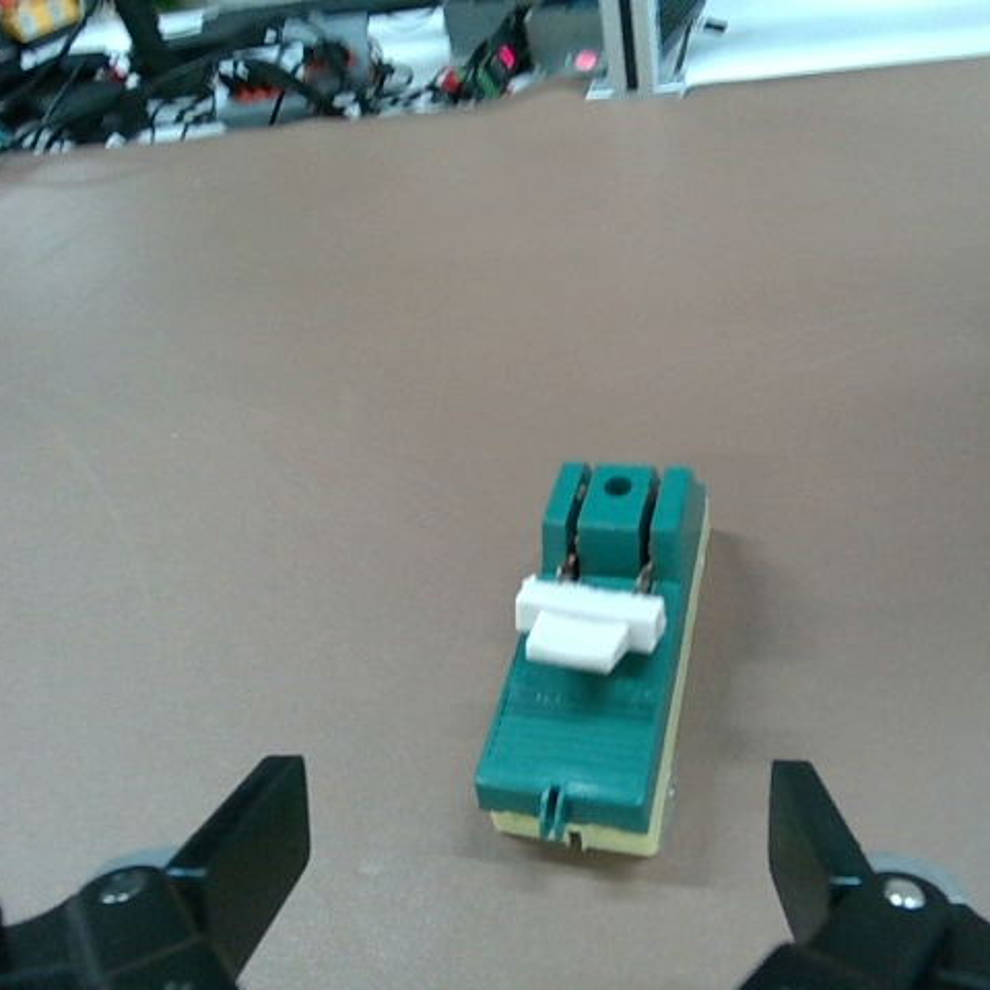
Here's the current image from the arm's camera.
The axial distance from the jaws to the load switch located at (595, 656) is 3.1 centimeters.
Aligning the claw with the load switch located at (595, 656) in the gripper's own frame takes 1.2 centimeters right and 2.3 centimeters up.
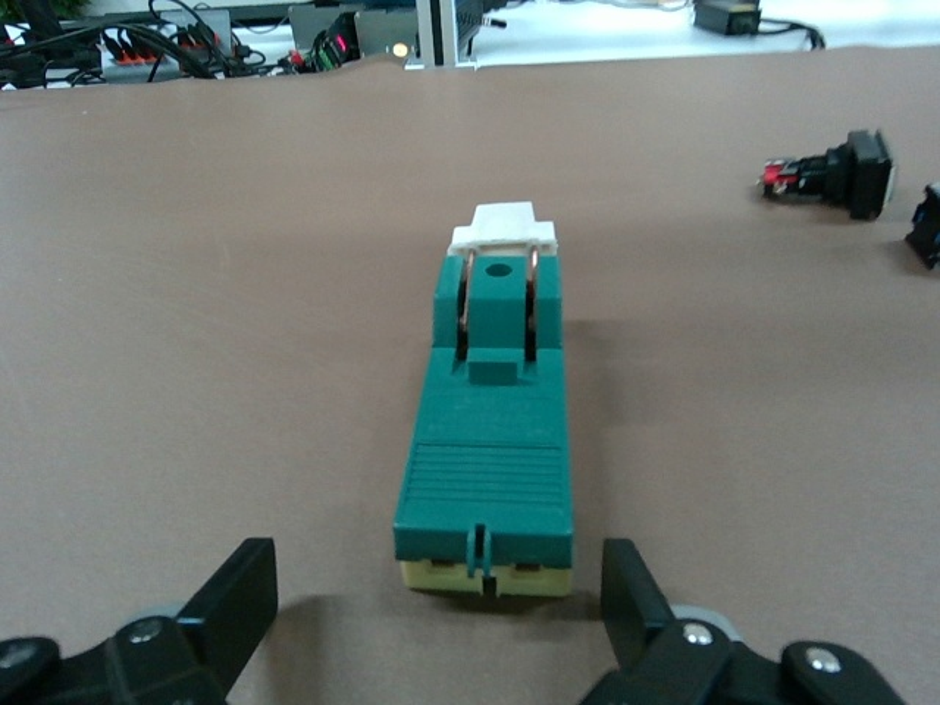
Aligning the claw with the load switch located at (494, 426) in the gripper's own frame takes 1.6 centimeters right and 4.4 centimeters up.
